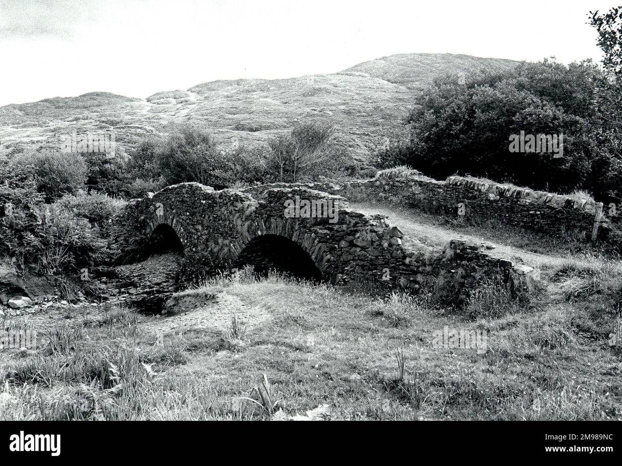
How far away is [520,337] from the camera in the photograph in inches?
240

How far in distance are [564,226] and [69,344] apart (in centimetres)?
1286

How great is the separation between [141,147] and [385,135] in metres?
19.5

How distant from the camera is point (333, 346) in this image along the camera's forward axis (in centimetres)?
655

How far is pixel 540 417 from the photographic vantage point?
3891mm

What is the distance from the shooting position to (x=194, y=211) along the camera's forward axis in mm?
15628

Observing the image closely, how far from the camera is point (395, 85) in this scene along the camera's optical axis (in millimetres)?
62801

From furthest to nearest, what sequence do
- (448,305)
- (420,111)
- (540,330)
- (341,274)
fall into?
(420,111) > (341,274) > (448,305) > (540,330)

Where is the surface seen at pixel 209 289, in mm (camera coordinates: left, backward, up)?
(2640, -10893, -1477)

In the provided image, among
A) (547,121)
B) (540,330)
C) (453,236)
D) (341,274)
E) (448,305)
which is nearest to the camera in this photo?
(540,330)

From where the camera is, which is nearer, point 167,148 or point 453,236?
point 453,236

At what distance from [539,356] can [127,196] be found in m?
25.2

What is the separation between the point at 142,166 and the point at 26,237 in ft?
52.6

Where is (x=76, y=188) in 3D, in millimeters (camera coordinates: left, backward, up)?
(12800, -22728, 2456)

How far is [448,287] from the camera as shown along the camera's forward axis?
347 inches

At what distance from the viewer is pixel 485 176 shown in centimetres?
1868

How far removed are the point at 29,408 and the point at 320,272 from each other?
9.05 meters

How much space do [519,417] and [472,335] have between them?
2567mm

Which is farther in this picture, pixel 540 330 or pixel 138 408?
pixel 540 330

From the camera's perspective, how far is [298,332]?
24.3ft

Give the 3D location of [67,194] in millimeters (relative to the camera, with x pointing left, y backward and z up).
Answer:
(11730, -20055, 1852)

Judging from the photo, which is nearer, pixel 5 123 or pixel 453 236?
pixel 453 236

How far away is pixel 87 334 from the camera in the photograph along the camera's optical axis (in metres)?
8.31
